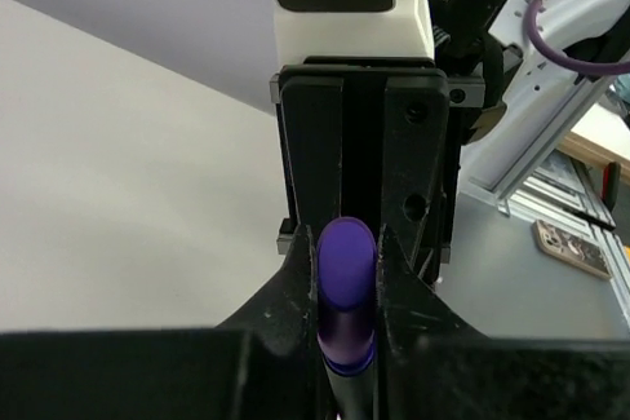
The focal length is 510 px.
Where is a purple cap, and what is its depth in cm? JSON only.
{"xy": [345, 243], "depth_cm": 11.9}
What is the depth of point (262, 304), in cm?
9.4
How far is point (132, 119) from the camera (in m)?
0.625
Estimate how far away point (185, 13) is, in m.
0.751
